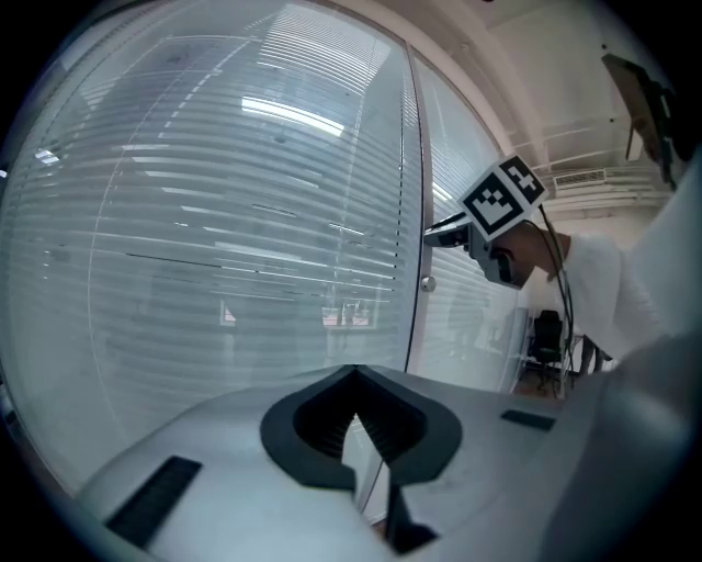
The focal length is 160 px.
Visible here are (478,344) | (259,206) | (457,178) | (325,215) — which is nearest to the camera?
(259,206)

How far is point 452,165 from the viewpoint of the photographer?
426 millimetres

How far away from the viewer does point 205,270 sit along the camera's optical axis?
16.4 cm

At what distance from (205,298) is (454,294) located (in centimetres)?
51.8

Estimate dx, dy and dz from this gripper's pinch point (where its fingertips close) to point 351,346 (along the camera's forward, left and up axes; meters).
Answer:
(0.151, 0.010, -0.053)

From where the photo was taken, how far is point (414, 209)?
32.1 centimetres

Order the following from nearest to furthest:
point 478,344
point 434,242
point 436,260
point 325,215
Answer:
point 325,215 < point 434,242 < point 436,260 < point 478,344

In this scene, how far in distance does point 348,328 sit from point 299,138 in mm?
320

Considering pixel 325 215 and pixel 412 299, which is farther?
pixel 412 299

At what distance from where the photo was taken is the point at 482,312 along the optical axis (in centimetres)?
52.4

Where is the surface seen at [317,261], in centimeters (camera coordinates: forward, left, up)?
(23.4, 5.1, 2.9)

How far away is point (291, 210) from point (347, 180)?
4.40 inches

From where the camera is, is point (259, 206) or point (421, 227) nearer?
point (259, 206)

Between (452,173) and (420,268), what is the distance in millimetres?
384

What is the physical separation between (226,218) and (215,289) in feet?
0.29

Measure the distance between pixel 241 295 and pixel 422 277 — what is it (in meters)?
0.30

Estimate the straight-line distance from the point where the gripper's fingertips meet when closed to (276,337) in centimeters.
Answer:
14.9

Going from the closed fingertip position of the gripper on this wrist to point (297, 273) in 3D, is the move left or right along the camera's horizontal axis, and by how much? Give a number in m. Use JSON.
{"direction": "left", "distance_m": 0.083}

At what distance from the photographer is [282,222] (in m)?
0.21

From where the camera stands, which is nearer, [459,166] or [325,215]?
[325,215]

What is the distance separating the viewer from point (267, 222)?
199mm

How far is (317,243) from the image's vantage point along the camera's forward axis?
0.765 feet

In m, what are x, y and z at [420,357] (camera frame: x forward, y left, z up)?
(0.340, -0.154, -0.171)

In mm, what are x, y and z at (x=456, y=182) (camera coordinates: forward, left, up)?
(432, -334, 318)

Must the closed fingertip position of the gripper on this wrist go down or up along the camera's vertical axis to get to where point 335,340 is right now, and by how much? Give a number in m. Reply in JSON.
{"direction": "down", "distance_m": 0.038}

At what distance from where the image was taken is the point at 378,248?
28.5 cm

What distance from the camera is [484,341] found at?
1.851 feet
